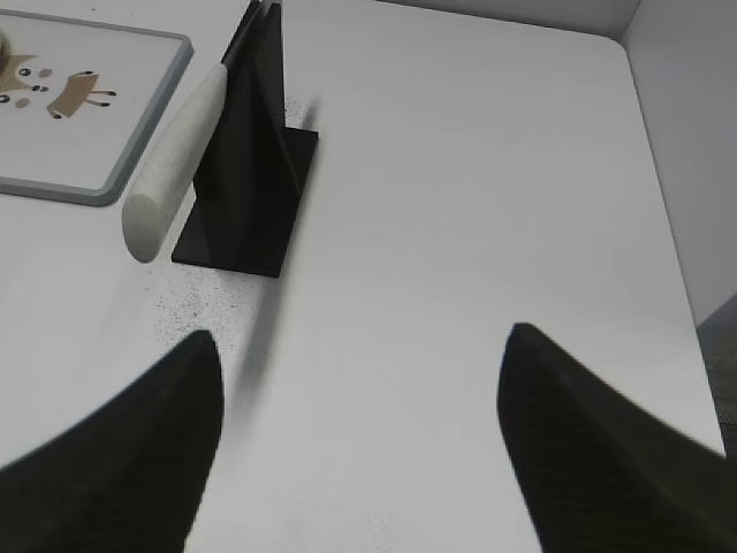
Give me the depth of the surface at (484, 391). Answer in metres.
approx. 0.37m
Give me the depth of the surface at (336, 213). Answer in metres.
approx. 0.45m
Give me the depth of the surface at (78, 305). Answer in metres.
approx. 0.38m
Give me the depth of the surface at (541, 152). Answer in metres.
approx. 0.51m
